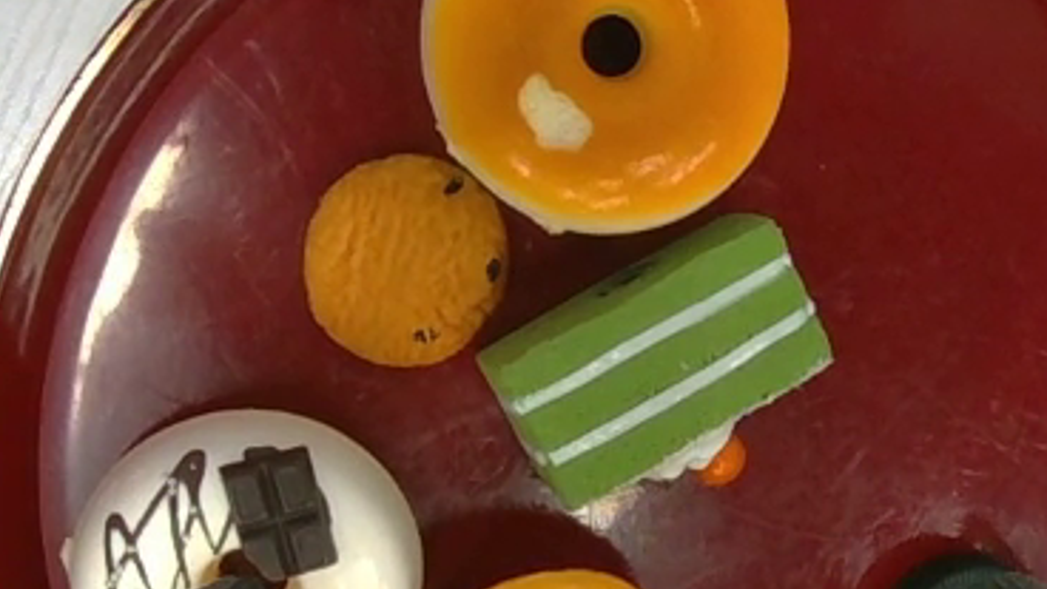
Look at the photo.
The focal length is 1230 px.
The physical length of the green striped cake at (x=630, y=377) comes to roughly 6.5 centimetres.
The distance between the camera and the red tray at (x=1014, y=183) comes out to 28.9 centimetres.
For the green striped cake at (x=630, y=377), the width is 4.1 centimetres.
